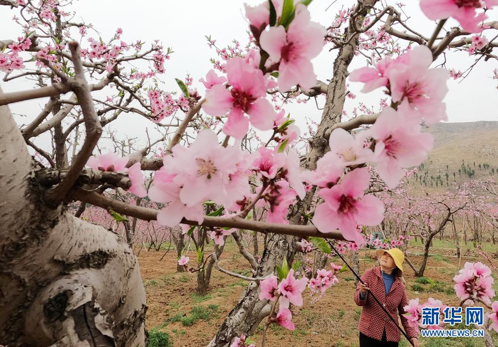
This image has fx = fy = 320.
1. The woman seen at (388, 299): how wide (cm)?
Best guess: 43.8 centimetres.
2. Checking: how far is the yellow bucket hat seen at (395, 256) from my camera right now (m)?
2.696 metres from the camera.
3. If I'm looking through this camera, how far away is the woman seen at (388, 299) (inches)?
Looks like 103.9 inches.
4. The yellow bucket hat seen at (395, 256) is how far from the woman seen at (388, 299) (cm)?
I get 35.4 centimetres.
